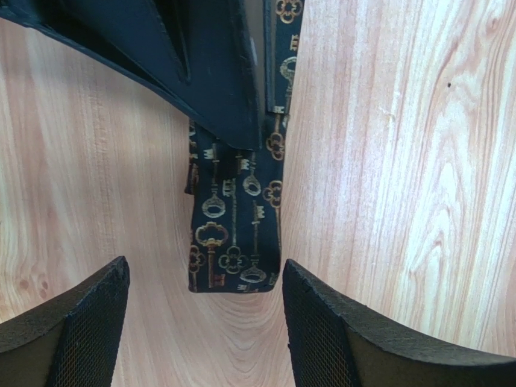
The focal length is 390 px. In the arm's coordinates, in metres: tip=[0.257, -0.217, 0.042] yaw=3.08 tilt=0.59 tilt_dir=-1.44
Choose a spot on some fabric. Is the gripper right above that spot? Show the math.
Fabric: pixel (234, 175)
Spot straight below the gripper: (206, 267)
Offset right in the image ≈ 0.010 m
Offset up in the image ≈ 0.035 m
Image right, in the arm's axes = (cos(yaw), sin(yaw)) = (cos(3.08), sin(3.08)) = (-0.998, 0.062)
Image up, in the arm's axes = (-sin(yaw), cos(yaw)) = (-0.062, -0.998)
Move = offset right · image right + offset up · image up = 0.010 · (-0.998, 0.062) + 0.035 · (-0.062, -0.998) = (-0.012, -0.034) m
New position = tip + move = (0.257, -0.217) + (-0.012, -0.034) = (0.245, -0.251) m
Distance to move = √((-0.012)² + (-0.034)²) = 0.036 m
Lined up (within 0.02 m)? 0.036 ≥ 0.02, so no
